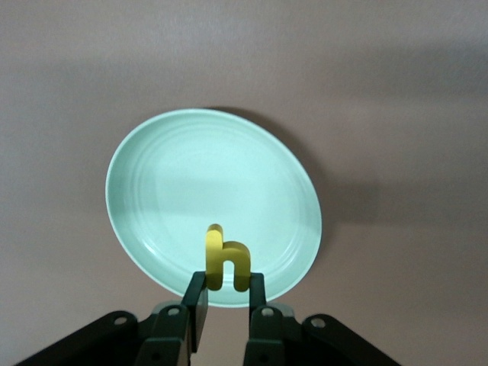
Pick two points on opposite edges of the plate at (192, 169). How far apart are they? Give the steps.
Actual span ≈ 19.5 cm
Opposite edges: (106, 197), (320, 209)
Apparent span = √((320 - 106)² + (209 - 197)²) = 214 px
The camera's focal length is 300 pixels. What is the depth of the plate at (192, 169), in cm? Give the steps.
Depth = focal length · actual span / apparent span = 300 · 19.5 / 214 = 27.3 cm
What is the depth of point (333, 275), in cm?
29.2
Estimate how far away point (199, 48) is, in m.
0.232
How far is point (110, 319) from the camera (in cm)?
10.9
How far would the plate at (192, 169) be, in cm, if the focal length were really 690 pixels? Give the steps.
Depth = focal length · actual span / apparent span = 690 · 19.5 / 214 = 62.9 cm
